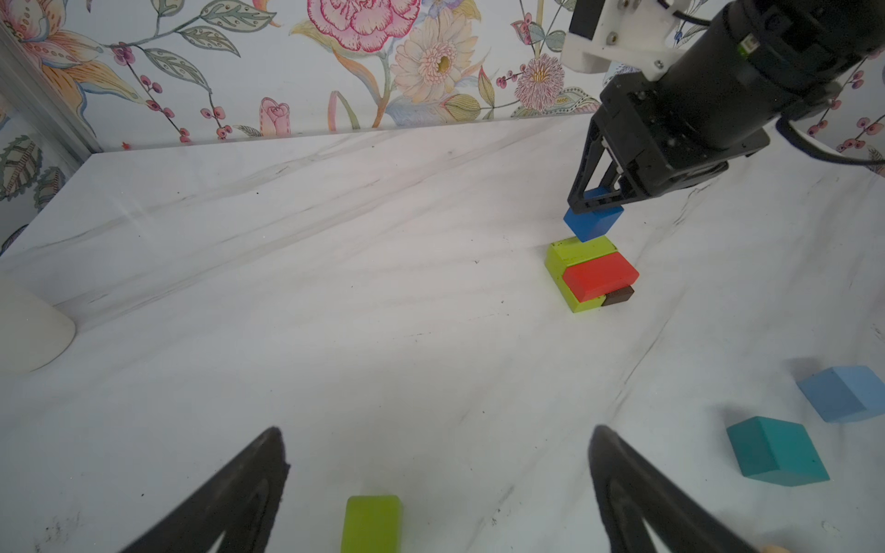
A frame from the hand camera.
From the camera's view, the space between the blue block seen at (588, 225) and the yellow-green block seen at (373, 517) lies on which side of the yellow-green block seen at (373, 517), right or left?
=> right
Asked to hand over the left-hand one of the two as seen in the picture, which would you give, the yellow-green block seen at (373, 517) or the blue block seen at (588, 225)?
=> the yellow-green block
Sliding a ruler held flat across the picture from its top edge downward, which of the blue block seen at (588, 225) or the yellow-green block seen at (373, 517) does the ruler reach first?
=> the blue block
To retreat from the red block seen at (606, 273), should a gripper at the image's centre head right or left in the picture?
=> left
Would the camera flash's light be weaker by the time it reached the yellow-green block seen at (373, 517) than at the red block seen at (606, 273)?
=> no
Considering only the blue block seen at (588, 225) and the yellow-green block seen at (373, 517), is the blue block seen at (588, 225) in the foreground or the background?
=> the background
